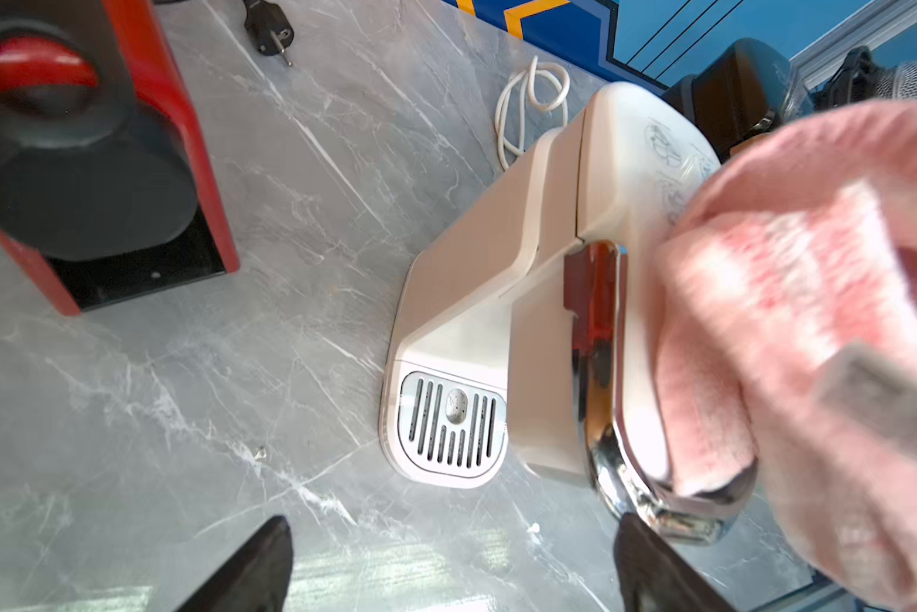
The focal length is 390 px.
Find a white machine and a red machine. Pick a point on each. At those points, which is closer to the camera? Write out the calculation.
White machine: at (522, 368), depth ≈ 19.8 cm
Red machine: at (53, 123), depth ≈ 10.9 cm
Depths: 10.9 < 19.8
Closer: red machine
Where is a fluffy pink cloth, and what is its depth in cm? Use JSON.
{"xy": [857, 231], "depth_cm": 8.9}
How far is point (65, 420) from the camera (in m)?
0.240
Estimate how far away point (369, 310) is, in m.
0.349
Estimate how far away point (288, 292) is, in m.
0.320
